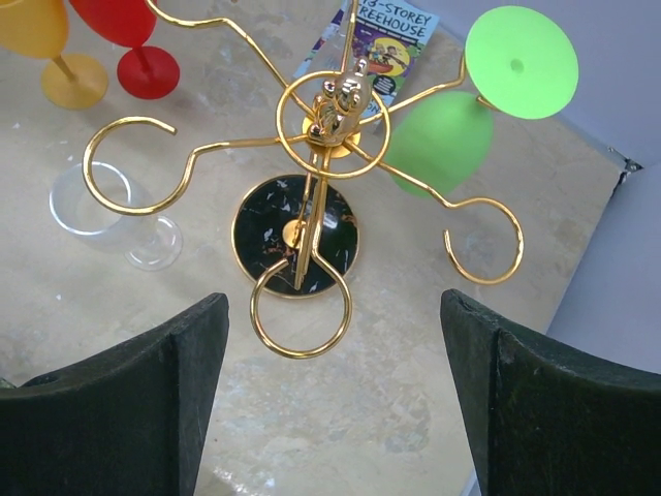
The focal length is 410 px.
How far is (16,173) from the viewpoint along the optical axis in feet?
1.53

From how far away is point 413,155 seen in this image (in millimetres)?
336

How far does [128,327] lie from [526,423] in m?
0.47

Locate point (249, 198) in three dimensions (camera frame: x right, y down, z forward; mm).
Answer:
(-107, -66, 492)

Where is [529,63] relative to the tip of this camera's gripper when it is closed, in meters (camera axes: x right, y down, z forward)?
(0.121, -0.134, 0.100)

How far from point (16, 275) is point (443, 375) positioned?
51.8cm

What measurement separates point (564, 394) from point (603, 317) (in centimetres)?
54.4

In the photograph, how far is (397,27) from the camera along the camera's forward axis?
569 millimetres

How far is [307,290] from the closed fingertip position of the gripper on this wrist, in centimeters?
33.7

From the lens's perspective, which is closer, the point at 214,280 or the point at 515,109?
the point at 515,109

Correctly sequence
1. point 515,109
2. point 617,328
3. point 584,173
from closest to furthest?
point 515,109 < point 617,328 < point 584,173

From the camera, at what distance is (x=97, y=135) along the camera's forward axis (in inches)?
7.59

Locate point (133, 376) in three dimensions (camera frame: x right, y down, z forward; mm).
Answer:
(-41, 25, 80)

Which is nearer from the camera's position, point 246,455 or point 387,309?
point 246,455

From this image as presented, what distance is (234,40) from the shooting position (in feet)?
1.79

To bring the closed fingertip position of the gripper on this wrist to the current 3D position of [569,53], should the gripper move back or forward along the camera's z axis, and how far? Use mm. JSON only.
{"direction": "forward", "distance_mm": 103}

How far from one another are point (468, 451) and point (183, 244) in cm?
43.8

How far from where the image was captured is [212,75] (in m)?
0.53

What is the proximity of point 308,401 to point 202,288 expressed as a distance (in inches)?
7.24

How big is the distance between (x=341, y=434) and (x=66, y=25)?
526 millimetres

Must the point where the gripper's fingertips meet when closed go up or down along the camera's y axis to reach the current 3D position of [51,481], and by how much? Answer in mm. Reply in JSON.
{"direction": "down", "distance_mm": 19}

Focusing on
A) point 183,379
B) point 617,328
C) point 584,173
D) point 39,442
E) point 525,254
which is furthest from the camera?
point 584,173

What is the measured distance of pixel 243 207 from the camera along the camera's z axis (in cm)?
48.9

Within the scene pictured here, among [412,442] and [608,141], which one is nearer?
[412,442]

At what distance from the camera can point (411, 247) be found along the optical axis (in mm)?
539

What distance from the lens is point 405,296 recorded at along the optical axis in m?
0.53

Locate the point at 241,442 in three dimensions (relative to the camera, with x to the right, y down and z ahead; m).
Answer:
(-0.110, 0.217, 0.462)
